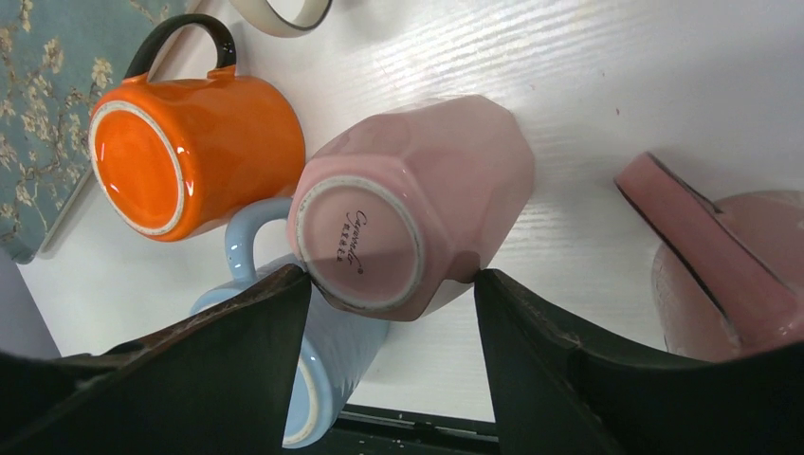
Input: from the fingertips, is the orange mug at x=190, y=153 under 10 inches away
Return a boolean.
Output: True
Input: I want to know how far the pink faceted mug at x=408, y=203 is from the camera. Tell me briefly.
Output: The z-distance from the camera to the pink faceted mug at x=408, y=203 is 4.3 inches.
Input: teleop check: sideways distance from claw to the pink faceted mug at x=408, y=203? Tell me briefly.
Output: Measured left/right from the fingertips, the pink faceted mug at x=408, y=203 sits 0.2 inches right.
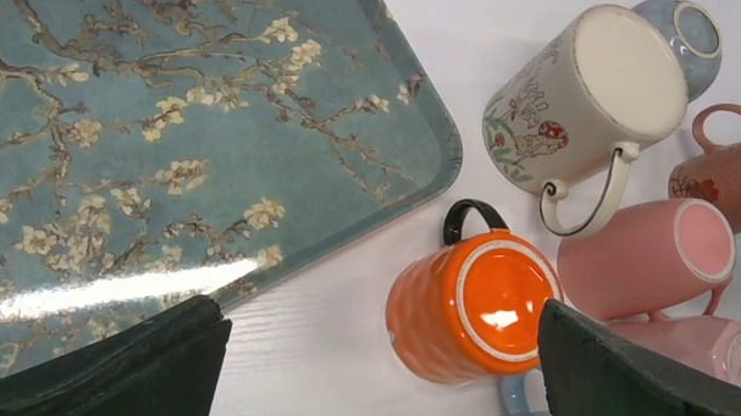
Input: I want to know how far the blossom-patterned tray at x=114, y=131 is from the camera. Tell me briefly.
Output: The z-distance from the camera to the blossom-patterned tray at x=114, y=131 is 12.6 inches.
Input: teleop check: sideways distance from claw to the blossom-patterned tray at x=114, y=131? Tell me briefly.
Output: Measured left/right from the fingertips, the blossom-patterned tray at x=114, y=131 sits 6.6 inches left.
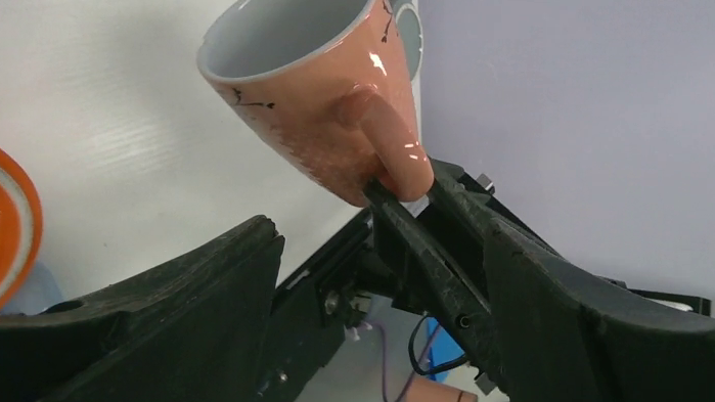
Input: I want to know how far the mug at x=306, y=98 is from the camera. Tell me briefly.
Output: The z-distance from the camera to the mug at x=306, y=98 is 6.4 inches.
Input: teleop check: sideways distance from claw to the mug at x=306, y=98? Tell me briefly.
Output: Measured left/right from the fingertips, the mug at x=306, y=98 sits 1.1 inches left.
